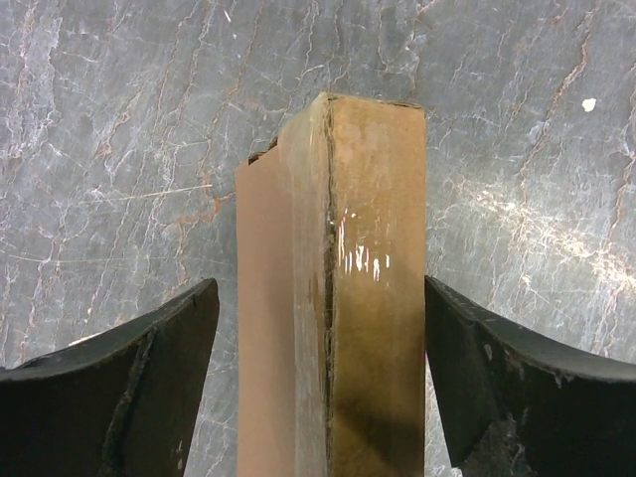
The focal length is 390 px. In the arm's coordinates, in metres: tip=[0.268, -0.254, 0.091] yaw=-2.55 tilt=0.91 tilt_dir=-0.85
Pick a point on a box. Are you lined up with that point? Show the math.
Box: at (332, 201)
Going straight down, the gripper lands at: (318, 290)
Error right in the image ≈ 0.011 m
Error up in the image ≈ 0.029 m
Image right, in the arm's axes = (cos(yaw), sin(yaw)) = (cos(-2.55), sin(-2.55)) = (-0.830, -0.558)
Image up, in the arm's axes = (-sin(yaw), cos(yaw)) = (0.558, -0.830)
Move = error right × image right + error up × image up = 0.011 × (-0.830, -0.558) + 0.029 × (0.558, -0.830) = (0.007, -0.030) m
Goal = tip + move = (0.268, -0.254) + (0.007, -0.030) = (0.275, -0.284) m
Length of the move = √(0.007² + (-0.030)²) = 0.031 m
Lined up (within 0.02 m)? 0.031 ≥ 0.02, so no
